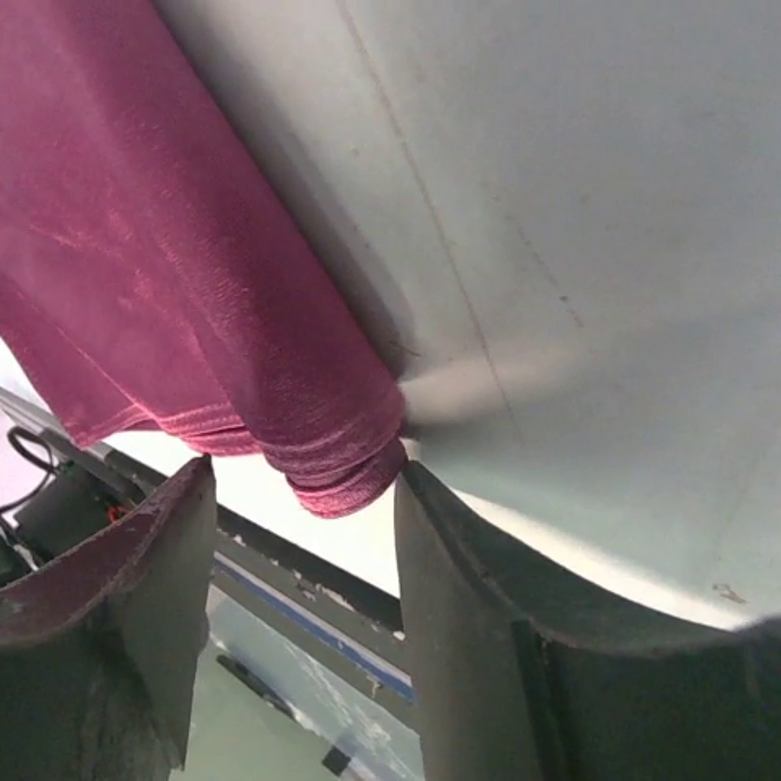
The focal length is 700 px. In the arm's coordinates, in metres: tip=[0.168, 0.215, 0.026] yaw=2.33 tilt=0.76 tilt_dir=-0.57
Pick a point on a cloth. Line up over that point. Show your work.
Cloth: pixel (25, 114)
Where the gripper would land: (351, 422)
Offset right in the image ≈ -0.096 m
Offset up in the image ≈ 0.032 m
Image right, in the arm's axes = (cos(yaw), sin(yaw)) = (cos(2.33), sin(2.33)) = (-0.688, 0.725)
Image up, in the arm's axes = (-sin(yaw), cos(yaw)) = (-0.725, -0.688)
Move = offset right × image right + offset up × image up = -0.096 × (-0.688, 0.725) + 0.032 × (-0.725, -0.688) = (0.043, -0.092) m
New position = tip + move = (0.168, 0.215) + (0.043, -0.092) = (0.211, 0.123) m
Length of the move = √(0.043² + (-0.092)²) = 0.102 m
Lined up already (within 0.02 m)? 0.102 ≥ 0.02, so no
